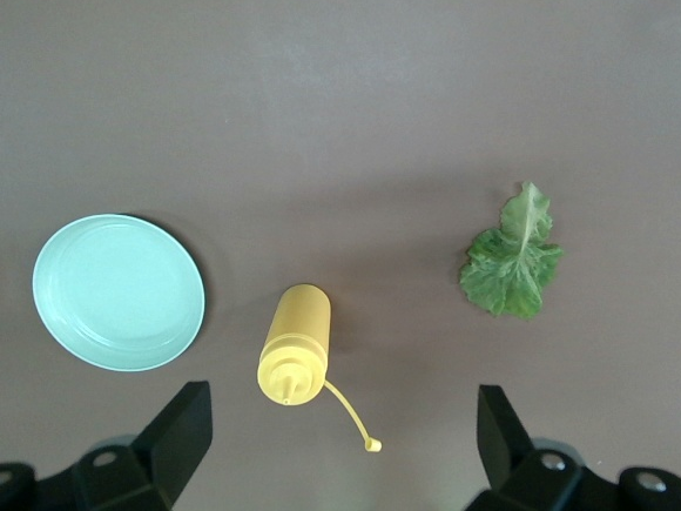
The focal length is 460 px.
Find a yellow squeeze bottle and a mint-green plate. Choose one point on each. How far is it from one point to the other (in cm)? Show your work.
Yellow squeeze bottle: pixel (294, 364), depth ~ 40.3 cm
Mint-green plate: pixel (119, 288), depth ~ 55.1 cm
Gap in the image plane ~ 24.7 cm
Depth gap = 55.1 - 40.3 = 14.8 cm
Total distance = sqrt(gap in the image plane**2 + depth gap**2) = sqrt(24.7**2 + 14.8**2) = 28.8 cm
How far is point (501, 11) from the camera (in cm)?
50.1
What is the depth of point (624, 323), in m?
0.598
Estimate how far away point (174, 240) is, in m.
0.528
